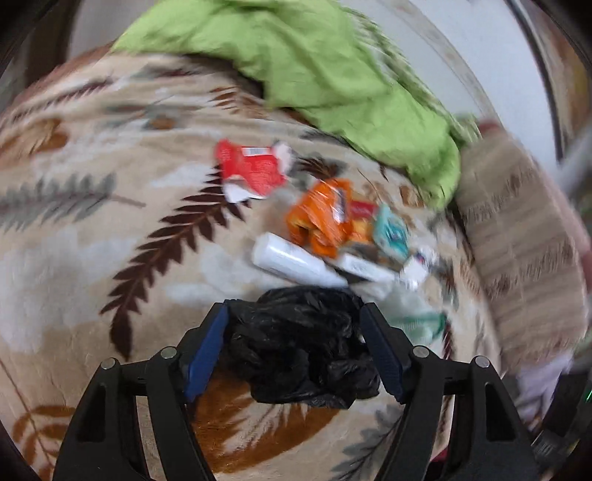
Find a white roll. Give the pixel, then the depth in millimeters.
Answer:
(292,263), 186 millimeters

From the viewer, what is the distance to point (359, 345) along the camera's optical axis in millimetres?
138

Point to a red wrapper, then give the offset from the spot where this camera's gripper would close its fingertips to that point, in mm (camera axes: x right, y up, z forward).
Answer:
(251, 170), offset (-50, 121, 115)

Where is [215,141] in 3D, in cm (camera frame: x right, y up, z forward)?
(-10.0, 13.1, 25.0)

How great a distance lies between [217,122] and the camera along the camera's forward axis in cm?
27.6

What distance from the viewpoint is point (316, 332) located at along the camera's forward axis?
12.9cm

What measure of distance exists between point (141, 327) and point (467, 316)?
1.775 ft

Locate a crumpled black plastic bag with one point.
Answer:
[299, 351]

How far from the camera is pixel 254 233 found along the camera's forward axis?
21.3cm

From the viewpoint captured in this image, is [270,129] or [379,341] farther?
[270,129]

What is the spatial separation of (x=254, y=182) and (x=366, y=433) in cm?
27.4

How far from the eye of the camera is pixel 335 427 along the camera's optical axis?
0.448ft

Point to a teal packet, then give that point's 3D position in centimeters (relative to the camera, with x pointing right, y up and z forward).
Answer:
[392, 233], at (12.7, 1.7, 27.9)

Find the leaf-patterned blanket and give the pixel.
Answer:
(92, 241)

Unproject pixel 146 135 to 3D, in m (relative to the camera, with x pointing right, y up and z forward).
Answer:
(-0.171, 0.127, 0.197)

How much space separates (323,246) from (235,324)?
0.336ft

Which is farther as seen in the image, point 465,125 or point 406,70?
point 465,125

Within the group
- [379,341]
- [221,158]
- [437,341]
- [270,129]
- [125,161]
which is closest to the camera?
[379,341]

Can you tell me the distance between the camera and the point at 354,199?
0.252 metres

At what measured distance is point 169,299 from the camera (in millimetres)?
136

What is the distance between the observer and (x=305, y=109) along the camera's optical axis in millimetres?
427

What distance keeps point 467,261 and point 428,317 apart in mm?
601

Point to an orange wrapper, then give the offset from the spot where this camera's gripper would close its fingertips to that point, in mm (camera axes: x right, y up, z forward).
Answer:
(322, 215), offset (23, 62, 64)
